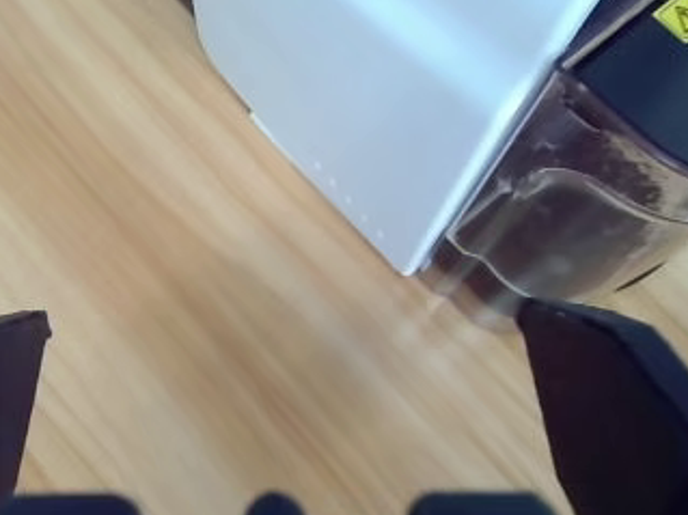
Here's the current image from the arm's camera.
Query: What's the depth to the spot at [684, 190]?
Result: 184 mm from the camera.
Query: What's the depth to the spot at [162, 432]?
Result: 298 mm from the camera.
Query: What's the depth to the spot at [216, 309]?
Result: 325 mm from the camera.
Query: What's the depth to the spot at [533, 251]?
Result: 255 mm from the camera.
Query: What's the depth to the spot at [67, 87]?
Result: 361 mm from the camera.
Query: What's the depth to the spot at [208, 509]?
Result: 288 mm from the camera.
